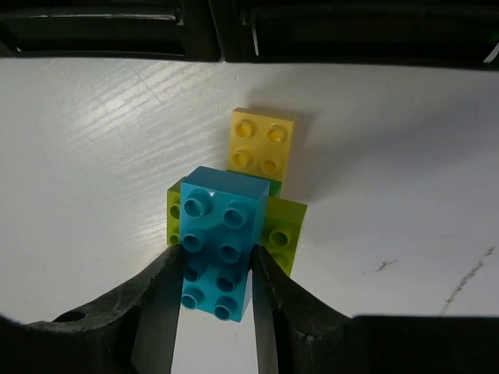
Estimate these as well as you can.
To line up with the yellow brick at (263,143), should the gripper sidestep left or right?
Answer:
Right
The green brick at (281,233) remains still. In the picture, must the yellow brick at (263,143) travel down or up to get to it?
Answer:
Down
As seen in the picture, which way should the gripper move horizontally to make room between itself and the green brick at (281,233)?
Answer:
Left
